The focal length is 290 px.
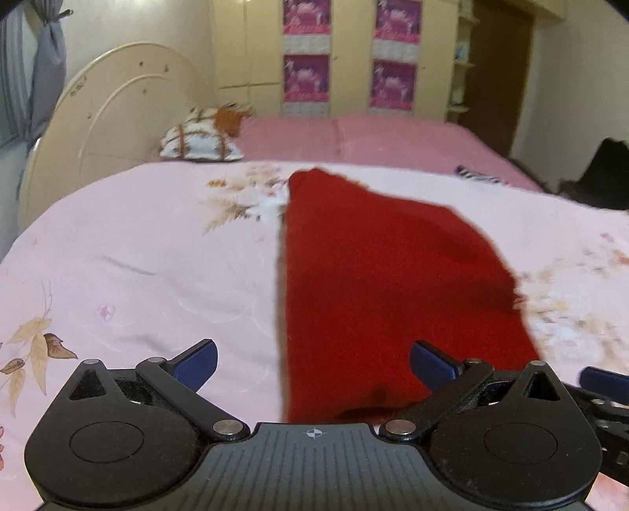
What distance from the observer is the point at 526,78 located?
82.99 inches

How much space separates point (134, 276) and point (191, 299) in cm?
8.4

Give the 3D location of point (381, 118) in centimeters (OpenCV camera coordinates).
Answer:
(44.5, -103.8, 176.0)

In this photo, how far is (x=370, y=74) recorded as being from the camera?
2.023m

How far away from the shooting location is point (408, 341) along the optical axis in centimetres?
21.4

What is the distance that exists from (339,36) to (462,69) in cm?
138.4

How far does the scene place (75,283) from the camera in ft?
0.873

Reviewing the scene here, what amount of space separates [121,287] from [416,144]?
1.466 meters

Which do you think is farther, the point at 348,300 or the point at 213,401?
the point at 348,300

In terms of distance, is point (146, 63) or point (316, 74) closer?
point (146, 63)

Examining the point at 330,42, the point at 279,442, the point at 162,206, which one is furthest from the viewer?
the point at 330,42

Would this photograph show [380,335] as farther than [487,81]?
No

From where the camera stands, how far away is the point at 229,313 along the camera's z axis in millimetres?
262

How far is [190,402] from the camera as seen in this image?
70 millimetres

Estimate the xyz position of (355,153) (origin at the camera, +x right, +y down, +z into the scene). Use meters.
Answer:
(0.174, -0.519, 1.216)

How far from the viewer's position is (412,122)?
5.645ft

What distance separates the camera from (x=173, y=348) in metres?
0.229

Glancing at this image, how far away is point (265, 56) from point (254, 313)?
2.441 meters

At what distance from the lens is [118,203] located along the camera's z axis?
1.290ft

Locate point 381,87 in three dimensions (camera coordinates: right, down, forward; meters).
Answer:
(0.563, -1.569, 2.098)

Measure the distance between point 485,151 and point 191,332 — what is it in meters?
1.773

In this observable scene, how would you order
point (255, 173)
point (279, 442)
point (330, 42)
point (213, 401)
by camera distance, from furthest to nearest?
point (330, 42) → point (255, 173) → point (213, 401) → point (279, 442)

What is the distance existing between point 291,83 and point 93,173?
182.0cm
